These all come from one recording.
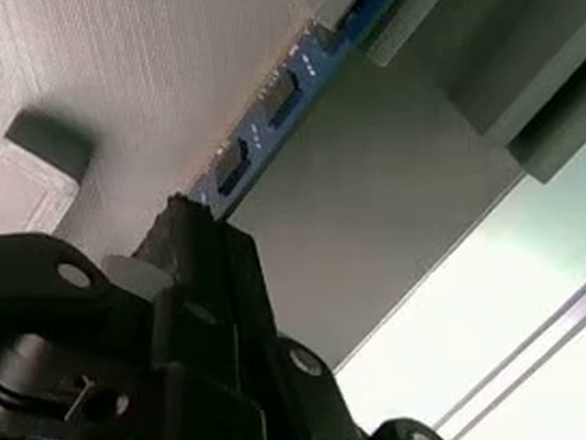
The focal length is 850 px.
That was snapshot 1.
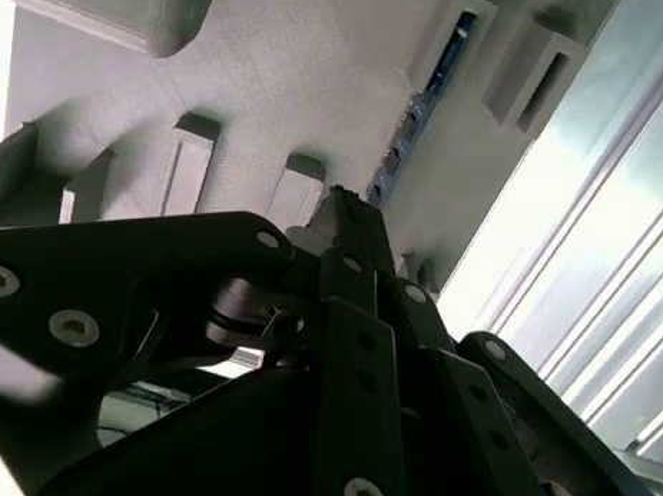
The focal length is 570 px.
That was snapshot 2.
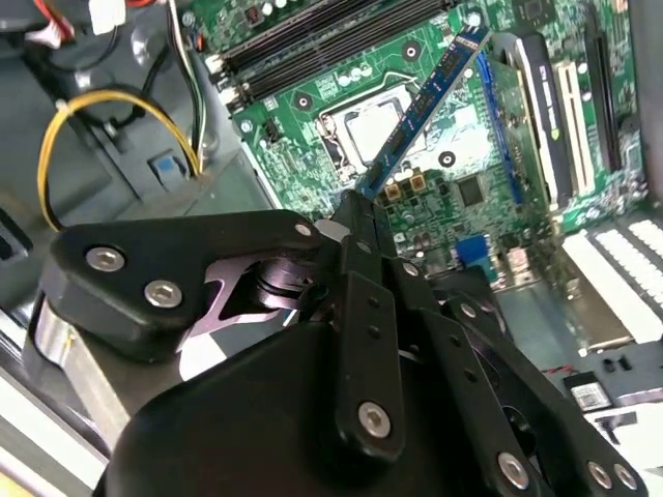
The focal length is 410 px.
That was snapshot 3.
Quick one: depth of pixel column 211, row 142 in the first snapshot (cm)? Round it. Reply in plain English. Its depth is about 17 cm.
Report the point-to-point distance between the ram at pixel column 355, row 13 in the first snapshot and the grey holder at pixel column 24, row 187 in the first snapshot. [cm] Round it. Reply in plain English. Close to 7 cm.
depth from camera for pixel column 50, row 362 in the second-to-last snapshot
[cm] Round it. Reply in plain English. It's about 7 cm away.
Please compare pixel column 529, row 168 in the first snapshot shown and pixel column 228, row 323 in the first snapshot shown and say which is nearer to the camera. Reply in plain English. pixel column 228, row 323 in the first snapshot shown
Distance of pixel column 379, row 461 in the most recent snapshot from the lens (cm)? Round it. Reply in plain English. Close to 6 cm.
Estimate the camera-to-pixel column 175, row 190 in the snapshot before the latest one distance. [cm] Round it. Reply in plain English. That's 24 cm.
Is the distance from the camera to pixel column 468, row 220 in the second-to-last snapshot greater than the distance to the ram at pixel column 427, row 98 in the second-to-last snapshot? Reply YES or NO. YES
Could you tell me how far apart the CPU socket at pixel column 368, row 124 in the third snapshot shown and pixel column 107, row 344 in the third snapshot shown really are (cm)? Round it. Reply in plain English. roughly 23 cm
